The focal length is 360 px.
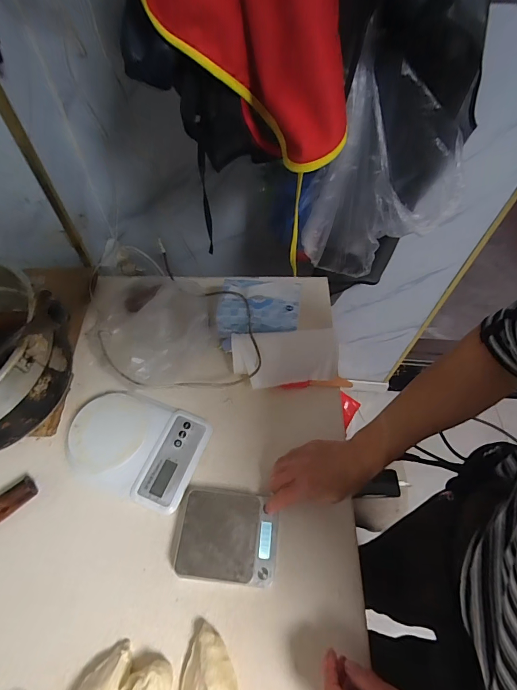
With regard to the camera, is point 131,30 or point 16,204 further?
point 16,204

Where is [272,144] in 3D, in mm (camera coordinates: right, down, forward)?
(19, -264, 470)

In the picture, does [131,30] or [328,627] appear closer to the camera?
[131,30]

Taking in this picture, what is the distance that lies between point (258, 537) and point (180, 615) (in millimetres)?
132

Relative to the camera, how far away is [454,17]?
0.42 metres

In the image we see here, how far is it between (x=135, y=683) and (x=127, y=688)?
0.042ft

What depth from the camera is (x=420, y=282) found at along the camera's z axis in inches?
37.64

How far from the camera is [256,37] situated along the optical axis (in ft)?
1.25

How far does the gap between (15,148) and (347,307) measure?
32.82 inches

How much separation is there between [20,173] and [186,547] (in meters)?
0.63

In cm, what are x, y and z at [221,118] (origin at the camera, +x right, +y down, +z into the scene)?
(-4.5, -27.6, 43.7)

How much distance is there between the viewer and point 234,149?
0.48 m

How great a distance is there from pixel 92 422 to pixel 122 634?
10.65 inches

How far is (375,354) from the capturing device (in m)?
1.27

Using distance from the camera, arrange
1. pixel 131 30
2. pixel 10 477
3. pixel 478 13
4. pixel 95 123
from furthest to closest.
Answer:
pixel 95 123, pixel 10 477, pixel 478 13, pixel 131 30

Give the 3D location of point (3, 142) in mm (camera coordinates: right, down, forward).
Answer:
(-386, -306, 541)

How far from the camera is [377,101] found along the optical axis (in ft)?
1.59

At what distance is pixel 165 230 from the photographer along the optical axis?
2.754 ft

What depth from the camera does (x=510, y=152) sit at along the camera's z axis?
65.0 cm

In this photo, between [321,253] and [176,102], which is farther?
[321,253]

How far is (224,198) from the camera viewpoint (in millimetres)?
726

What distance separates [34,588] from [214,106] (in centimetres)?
65.0

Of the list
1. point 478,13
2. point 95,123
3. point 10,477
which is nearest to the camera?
point 478,13
